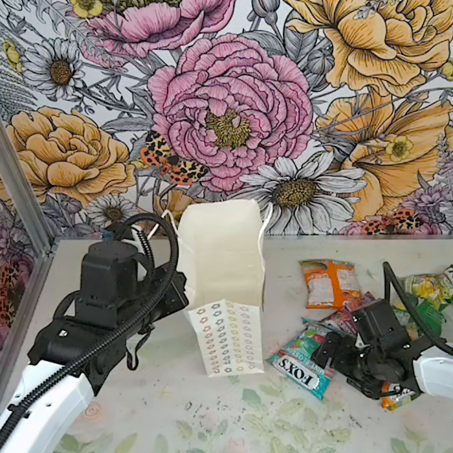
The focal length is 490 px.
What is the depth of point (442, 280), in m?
1.076
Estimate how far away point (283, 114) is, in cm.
101.8
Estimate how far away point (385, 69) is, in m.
0.951
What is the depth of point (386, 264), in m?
0.786
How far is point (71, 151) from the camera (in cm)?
107.8
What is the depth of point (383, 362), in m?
0.725
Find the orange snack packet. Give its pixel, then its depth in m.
(329, 283), 1.111 m
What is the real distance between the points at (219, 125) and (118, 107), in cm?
20.7
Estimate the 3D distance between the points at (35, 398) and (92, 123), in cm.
71.8
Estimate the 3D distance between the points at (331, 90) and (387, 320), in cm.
50.0
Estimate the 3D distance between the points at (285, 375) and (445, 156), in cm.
60.2
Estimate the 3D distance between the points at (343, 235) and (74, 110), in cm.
70.0
